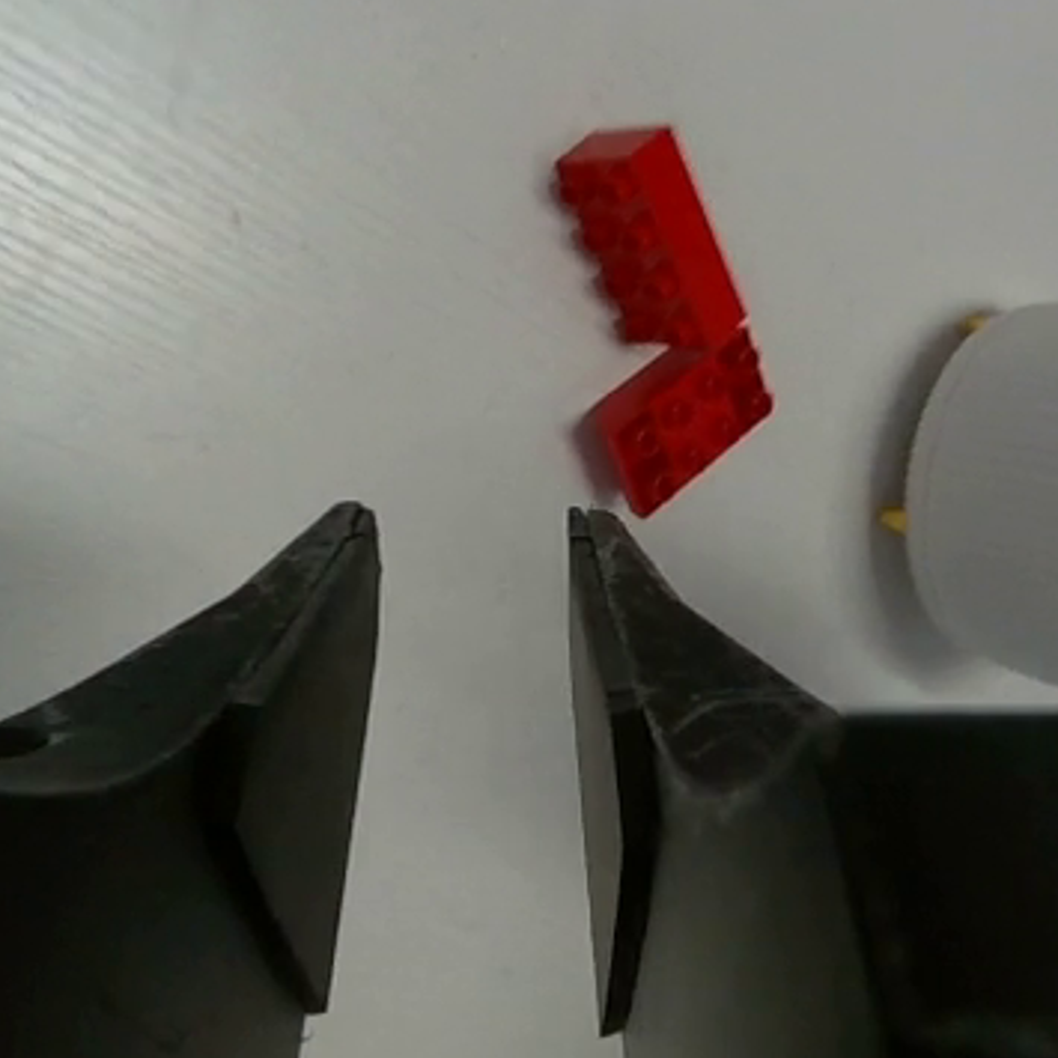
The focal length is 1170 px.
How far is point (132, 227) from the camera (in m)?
0.263
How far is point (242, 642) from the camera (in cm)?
9.7
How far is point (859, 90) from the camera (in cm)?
41.4
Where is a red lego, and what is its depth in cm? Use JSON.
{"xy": [686, 409], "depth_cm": 35.0}
